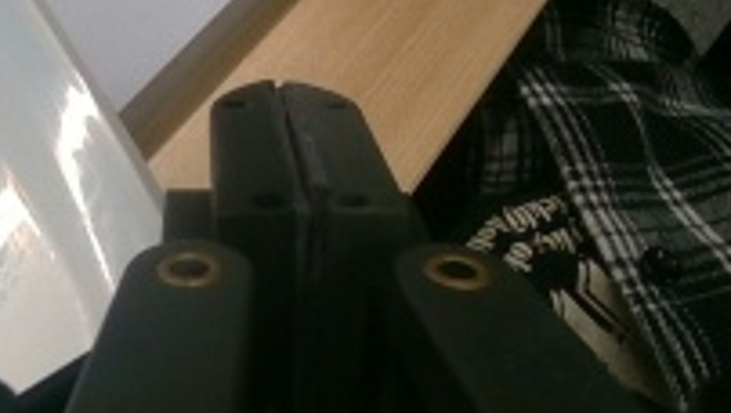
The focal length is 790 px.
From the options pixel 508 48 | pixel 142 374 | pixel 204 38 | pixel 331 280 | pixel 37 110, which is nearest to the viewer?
pixel 142 374

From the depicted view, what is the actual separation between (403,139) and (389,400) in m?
0.132

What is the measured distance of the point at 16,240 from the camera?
6.20 inches

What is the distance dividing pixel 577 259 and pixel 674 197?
0.036m

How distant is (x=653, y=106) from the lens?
26.7 cm

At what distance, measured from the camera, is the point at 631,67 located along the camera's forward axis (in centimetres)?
28.8

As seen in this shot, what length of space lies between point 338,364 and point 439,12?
159mm

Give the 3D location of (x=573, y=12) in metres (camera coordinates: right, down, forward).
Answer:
(0.082, -0.079, 0.334)

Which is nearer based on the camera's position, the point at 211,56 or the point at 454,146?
the point at 211,56

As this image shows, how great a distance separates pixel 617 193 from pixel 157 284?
0.614ft

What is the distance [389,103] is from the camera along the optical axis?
0.214 m

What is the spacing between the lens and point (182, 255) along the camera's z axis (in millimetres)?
80

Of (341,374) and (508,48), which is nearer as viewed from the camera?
(341,374)

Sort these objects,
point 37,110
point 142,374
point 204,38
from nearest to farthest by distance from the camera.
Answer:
point 142,374 < point 37,110 < point 204,38

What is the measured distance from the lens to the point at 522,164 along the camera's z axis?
25.6 centimetres

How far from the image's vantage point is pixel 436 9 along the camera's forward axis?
9.04 inches

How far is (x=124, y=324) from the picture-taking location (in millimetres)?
69

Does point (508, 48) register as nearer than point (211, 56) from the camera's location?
No

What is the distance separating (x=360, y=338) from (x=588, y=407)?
0.031m

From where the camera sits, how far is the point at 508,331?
0.238 ft

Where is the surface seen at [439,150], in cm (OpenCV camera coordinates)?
(1.8, -1.5, 21.3)

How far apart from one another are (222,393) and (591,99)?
0.216 metres

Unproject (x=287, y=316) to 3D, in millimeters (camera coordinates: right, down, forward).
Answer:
(-9, 12, 90)
